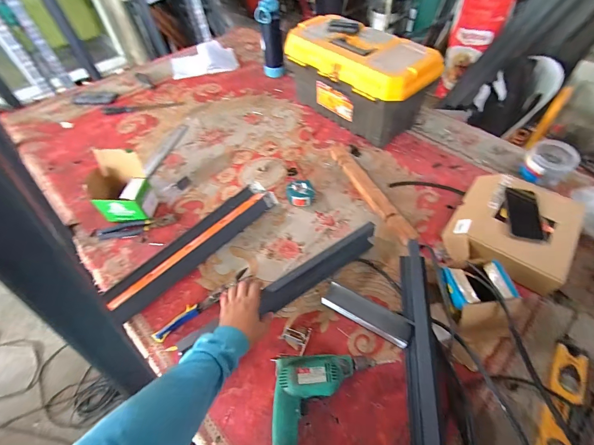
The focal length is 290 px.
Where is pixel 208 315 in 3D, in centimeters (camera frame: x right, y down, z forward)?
(-19.7, 20.9, 66.0)

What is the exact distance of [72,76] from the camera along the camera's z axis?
2.224 metres

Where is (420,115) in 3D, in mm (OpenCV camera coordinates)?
(456, -395, 1062)

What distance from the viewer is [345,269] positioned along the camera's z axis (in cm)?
72.8

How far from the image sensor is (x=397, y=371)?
57.8 cm

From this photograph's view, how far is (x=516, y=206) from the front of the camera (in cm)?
73.8

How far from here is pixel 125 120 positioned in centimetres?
115.5

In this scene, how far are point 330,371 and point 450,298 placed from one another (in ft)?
0.986

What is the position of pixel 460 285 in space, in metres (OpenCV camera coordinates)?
(0.348, 0.134, 0.609)

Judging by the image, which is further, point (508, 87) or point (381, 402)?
point (508, 87)

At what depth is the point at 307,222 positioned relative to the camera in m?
0.810

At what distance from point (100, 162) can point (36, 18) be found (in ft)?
6.690

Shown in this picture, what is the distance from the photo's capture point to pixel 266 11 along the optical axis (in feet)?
3.702

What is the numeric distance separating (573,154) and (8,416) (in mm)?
2272

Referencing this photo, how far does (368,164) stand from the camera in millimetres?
927

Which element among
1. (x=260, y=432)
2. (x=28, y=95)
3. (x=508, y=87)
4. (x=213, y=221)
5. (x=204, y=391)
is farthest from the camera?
(x=28, y=95)

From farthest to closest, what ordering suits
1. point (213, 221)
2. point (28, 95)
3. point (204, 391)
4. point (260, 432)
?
point (28, 95), point (213, 221), point (260, 432), point (204, 391)

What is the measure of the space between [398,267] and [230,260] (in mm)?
423

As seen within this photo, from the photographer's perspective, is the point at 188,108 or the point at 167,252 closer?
the point at 167,252

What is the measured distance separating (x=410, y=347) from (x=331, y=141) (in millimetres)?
707

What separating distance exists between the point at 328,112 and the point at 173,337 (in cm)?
90.6

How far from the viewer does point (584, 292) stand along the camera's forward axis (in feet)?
2.169

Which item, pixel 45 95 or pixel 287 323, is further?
pixel 45 95
